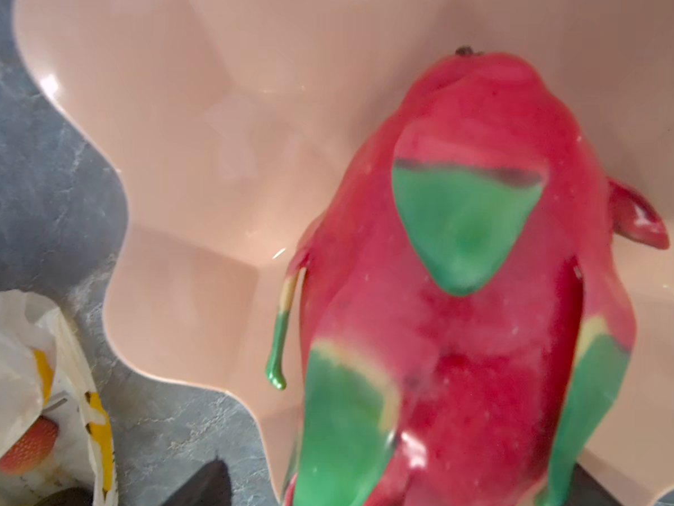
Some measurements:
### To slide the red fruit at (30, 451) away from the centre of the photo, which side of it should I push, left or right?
right

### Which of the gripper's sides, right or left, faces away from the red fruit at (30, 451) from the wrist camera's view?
right

